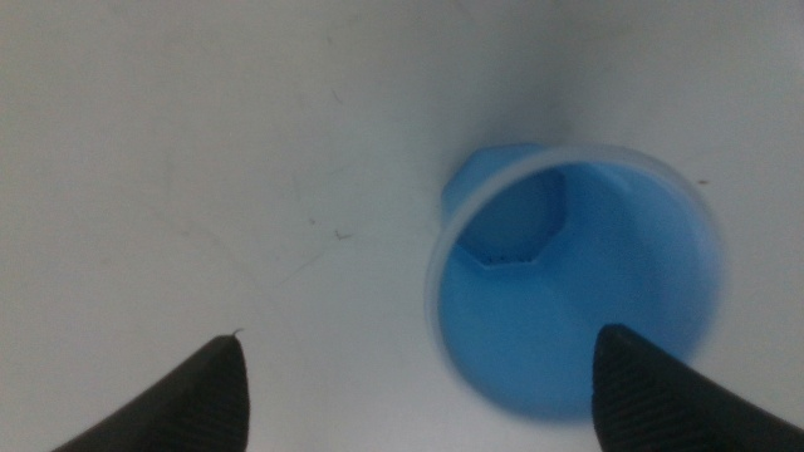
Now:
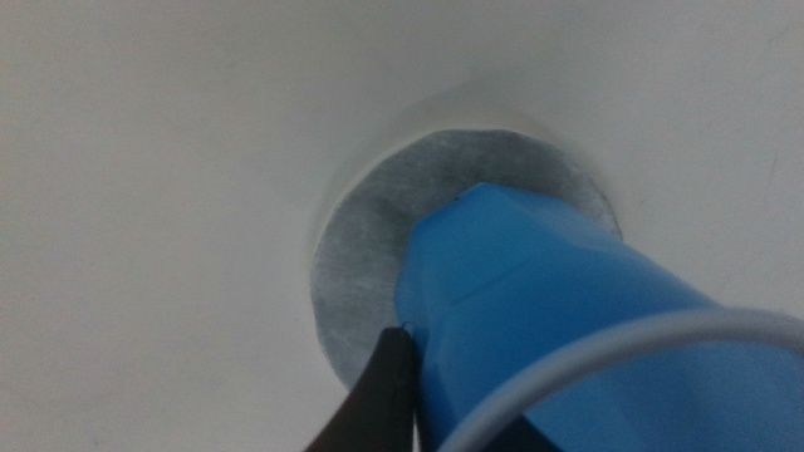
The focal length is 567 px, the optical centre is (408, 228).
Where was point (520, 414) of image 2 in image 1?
on the gripper
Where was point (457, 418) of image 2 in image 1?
on the gripper
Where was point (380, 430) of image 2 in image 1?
on the gripper
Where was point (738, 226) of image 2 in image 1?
out of view
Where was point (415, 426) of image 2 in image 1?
on the gripper
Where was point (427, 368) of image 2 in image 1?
on the gripper
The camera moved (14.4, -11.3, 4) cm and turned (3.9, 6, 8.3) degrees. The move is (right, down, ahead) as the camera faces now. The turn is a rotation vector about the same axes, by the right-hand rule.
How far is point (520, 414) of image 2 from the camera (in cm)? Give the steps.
Same point in image 1: it moves with the camera, so can't triangulate
Estimated depth ≈ 8.2 cm
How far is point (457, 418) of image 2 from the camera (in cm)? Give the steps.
Same point in image 1: it moves with the camera, so can't triangulate
Estimated depth ≈ 8.1 cm
